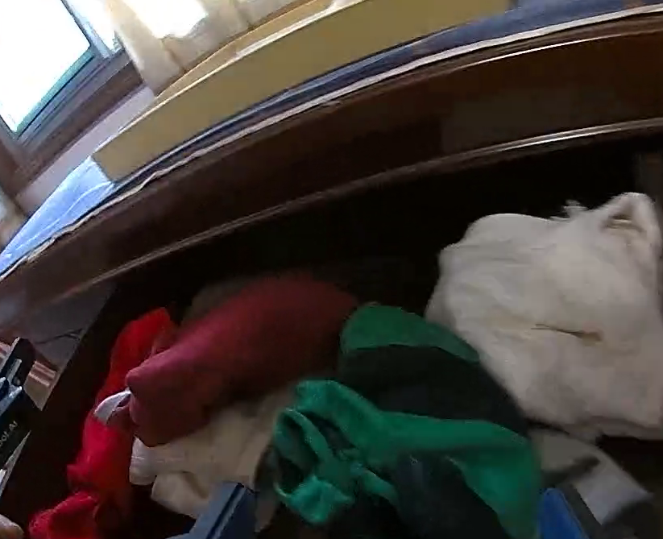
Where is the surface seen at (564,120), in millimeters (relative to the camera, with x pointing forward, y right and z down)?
(178, 90, -64)

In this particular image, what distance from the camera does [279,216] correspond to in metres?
0.265

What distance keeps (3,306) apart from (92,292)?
0.512 ft

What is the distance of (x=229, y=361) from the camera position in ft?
0.815

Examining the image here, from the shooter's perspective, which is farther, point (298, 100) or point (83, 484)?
point (83, 484)

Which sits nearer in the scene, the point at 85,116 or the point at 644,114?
the point at 644,114

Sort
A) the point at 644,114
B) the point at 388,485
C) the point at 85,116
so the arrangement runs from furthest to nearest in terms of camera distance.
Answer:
the point at 85,116, the point at 644,114, the point at 388,485

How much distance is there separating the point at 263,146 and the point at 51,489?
289 mm

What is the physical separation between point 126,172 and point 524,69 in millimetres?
271

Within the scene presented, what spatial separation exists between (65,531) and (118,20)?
88.3cm

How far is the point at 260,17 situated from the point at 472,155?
705 mm

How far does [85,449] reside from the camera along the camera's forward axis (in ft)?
0.978

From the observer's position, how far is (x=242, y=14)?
769 mm

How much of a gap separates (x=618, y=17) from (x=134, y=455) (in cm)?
33.1

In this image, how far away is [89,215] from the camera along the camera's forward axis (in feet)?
1.012

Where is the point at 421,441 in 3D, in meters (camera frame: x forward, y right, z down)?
(0.147, 0.028, 0.054)

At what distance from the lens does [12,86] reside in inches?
46.59

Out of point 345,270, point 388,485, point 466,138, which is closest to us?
point 388,485

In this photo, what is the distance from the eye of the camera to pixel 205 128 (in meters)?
0.288

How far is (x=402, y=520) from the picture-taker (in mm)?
130

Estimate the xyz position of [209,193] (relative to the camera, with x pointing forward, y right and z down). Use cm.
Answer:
(26.0, -6.5, -4.2)

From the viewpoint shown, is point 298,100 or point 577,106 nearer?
point 577,106

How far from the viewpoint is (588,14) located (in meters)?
0.149
